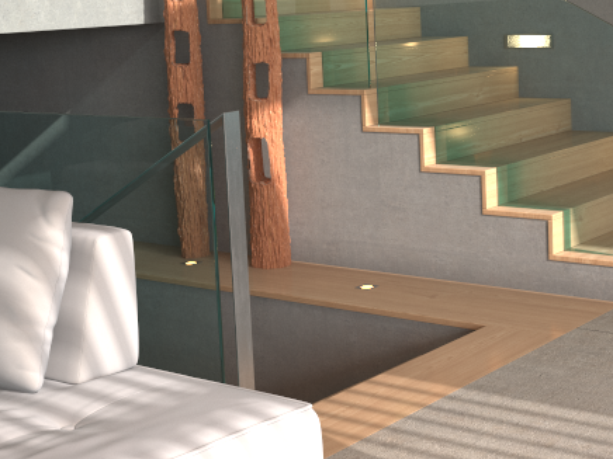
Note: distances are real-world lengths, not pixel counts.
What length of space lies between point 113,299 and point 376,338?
2.20 metres

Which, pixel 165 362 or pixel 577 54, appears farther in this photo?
pixel 577 54

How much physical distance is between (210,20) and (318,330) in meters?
1.80

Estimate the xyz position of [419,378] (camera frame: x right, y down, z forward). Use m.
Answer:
(0.39, 0.51, 4.28)

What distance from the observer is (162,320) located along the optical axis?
152 inches

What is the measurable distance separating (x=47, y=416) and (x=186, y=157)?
3.25 feet

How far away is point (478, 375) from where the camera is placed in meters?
4.28

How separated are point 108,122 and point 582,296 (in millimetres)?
2316

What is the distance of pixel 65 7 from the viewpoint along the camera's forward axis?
5968mm

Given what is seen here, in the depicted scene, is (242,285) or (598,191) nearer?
(242,285)

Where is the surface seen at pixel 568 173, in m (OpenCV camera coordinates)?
(1.12, -0.24, 5.24)

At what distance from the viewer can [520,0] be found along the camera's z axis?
5232 millimetres

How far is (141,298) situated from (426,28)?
2.27 meters

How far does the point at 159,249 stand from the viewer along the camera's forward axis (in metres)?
3.81

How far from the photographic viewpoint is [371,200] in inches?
230

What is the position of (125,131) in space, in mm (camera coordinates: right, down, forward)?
(-550, -302, 3812)

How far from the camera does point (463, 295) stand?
536 centimetres

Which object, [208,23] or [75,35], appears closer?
[208,23]

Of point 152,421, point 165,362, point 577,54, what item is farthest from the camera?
point 577,54

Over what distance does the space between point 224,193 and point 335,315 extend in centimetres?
132

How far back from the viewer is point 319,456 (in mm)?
2964

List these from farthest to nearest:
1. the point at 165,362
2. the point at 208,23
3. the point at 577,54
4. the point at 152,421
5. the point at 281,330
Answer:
the point at 208,23 > the point at 281,330 > the point at 577,54 > the point at 165,362 > the point at 152,421

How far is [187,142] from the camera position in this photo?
3649 millimetres
